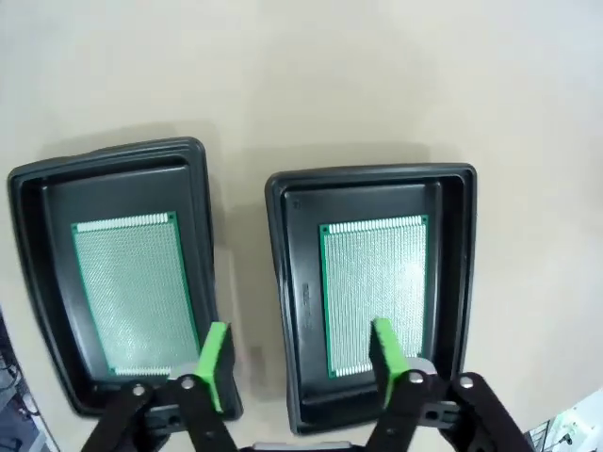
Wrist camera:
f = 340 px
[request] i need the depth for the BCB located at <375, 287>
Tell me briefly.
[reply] Roughly 24.0 cm from the viewpoint.
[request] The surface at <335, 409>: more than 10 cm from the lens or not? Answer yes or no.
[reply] yes
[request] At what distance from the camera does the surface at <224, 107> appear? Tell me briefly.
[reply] Roughly 20.1 cm.
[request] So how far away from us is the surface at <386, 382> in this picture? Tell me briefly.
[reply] 10.6 cm, roughly.
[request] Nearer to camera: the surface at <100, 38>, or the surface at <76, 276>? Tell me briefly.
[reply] The surface at <100, 38>, it seems.
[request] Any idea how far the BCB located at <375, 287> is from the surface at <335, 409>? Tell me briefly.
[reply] About 10.3 cm.
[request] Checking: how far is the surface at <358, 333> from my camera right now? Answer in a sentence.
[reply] It's roughly 24.6 cm from the lens.
